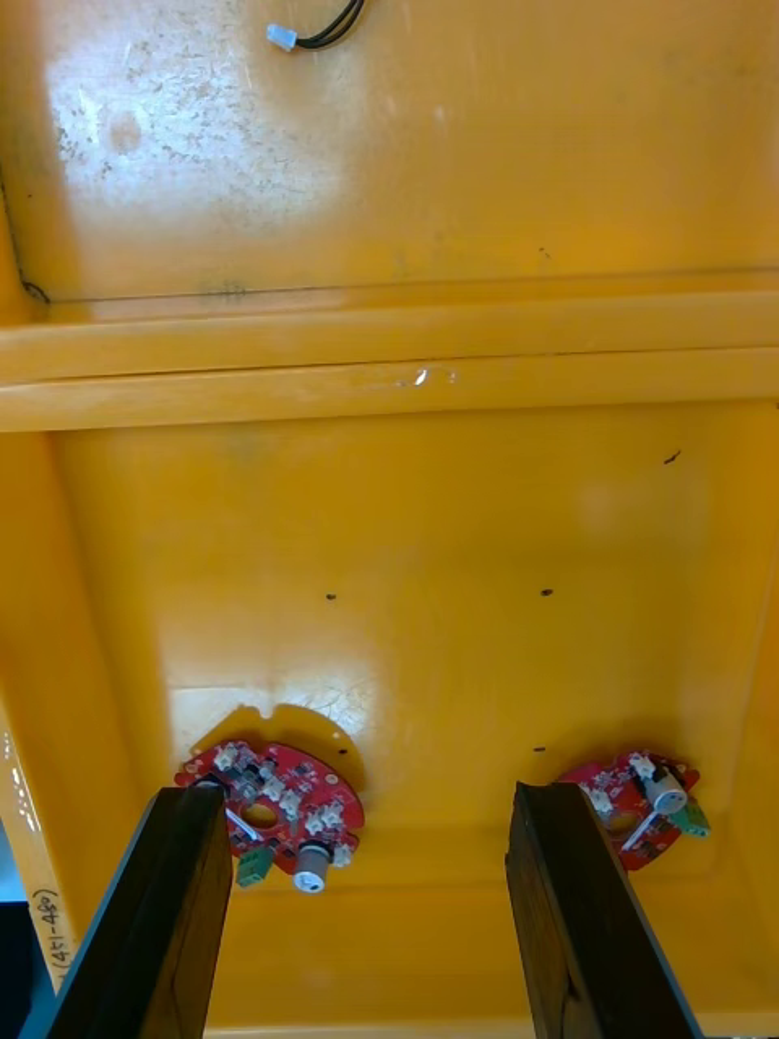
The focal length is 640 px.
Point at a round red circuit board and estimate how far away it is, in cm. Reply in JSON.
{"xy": [296, 799], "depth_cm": 30.1}
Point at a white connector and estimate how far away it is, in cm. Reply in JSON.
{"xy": [283, 38], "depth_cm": 20.6}
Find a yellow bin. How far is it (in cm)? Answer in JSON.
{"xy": [434, 327], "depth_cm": 18.0}
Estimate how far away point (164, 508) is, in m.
0.27
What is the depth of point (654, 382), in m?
0.18
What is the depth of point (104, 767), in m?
0.29
